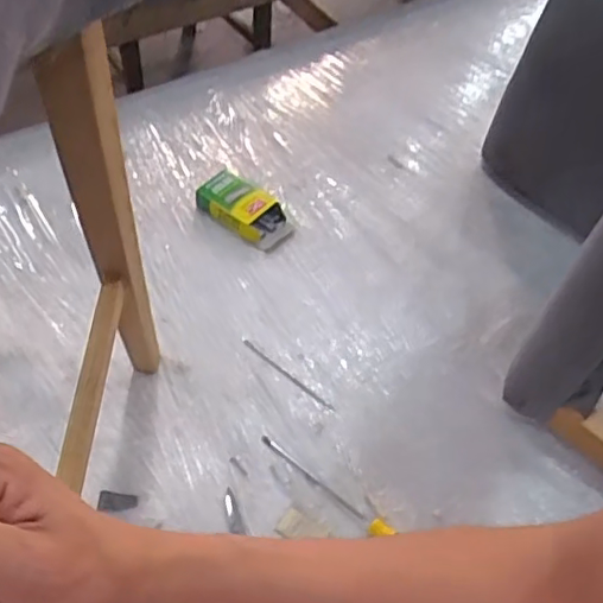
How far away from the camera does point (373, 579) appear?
0.323 meters

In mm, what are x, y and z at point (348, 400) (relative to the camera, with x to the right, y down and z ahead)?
(64, 136, 933)

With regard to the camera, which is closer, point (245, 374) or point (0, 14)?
point (0, 14)

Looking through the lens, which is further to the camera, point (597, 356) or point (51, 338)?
point (51, 338)

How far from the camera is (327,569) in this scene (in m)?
0.321

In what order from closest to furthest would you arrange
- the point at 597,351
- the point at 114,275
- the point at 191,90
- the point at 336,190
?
the point at 114,275, the point at 597,351, the point at 336,190, the point at 191,90

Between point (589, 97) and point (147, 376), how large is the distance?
0.816 metres

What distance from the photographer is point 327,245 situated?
110.5cm

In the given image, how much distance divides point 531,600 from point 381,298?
74.3 centimetres

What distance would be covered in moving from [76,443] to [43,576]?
34.7 cm

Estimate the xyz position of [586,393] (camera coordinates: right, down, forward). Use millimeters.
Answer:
(357, 116, 862)

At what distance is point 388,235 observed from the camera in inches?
44.97

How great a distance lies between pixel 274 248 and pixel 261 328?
6.10 inches

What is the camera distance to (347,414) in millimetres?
916

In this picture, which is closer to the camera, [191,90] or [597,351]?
[597,351]

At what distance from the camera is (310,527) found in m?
0.811

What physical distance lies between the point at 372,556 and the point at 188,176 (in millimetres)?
934

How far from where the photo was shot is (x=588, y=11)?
1.071m

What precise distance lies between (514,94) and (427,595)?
96.2cm

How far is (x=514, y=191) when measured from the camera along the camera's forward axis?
121.6 cm

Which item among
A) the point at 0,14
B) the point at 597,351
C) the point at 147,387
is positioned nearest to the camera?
the point at 0,14

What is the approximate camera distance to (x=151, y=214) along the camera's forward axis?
1105mm

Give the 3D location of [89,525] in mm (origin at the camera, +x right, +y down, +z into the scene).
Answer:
(-90, 95, 282)
